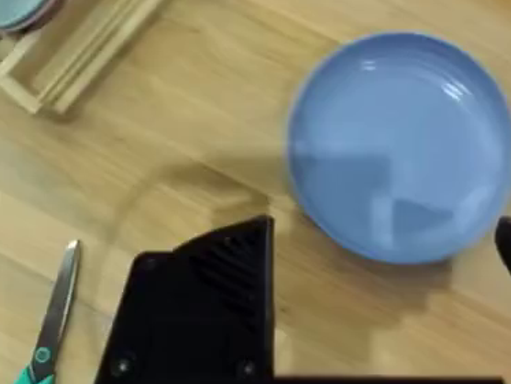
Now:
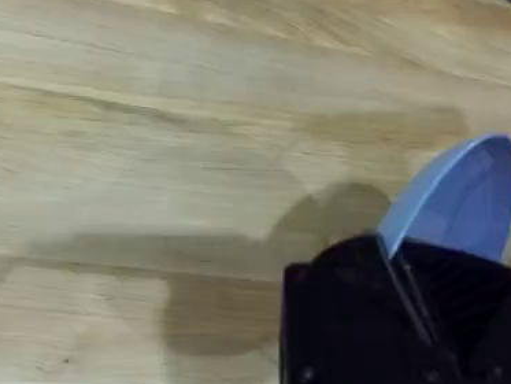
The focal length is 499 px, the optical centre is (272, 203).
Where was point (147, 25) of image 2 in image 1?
[461, 0]
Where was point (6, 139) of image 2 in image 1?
[291, 81]
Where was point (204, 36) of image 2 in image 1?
out of view
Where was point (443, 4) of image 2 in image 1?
out of view
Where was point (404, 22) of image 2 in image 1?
out of view
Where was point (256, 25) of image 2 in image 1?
out of view
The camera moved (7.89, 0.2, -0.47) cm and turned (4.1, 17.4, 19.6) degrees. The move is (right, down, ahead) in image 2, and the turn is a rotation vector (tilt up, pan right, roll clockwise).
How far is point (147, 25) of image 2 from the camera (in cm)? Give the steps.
Same point in image 1: (461, 0)
Lens distortion: small
Corrected for the turn = (461, 0) rotated by (-4.1, -17.4, -19.6) degrees = (235, 25)
Shift in x = 235 - 147 = 88 px
Pixels from centre = 235 - 272 = -37 px
Depth = (focal length × move right - pixels from centre × move ahead) / shift = (499 × 7.89 - (-37) × (-0.47)) / 88 = (3937.11 - 17.39) / 88 = 3919.72 / 88 = 44.5 cm
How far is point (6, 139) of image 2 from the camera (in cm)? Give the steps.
Same point in image 1: (291, 81)
Lens distortion: small
Corrected for the turn = (291, 81) rotated by (-4.1, -17.4, -19.6) degrees = (102, 140)
Shift in x = 102 - 6 = 96 px
Pixels from centre = 102 - 272 = -170 px
Depth = (focal length × move right - pixels from centre × move ahead) / shift = (499 × 7.89 - (-170) × (-0.47)) / 96 = (3937.11 - 79.9) / 96 = 3857.21 / 96 = 40.2 cm
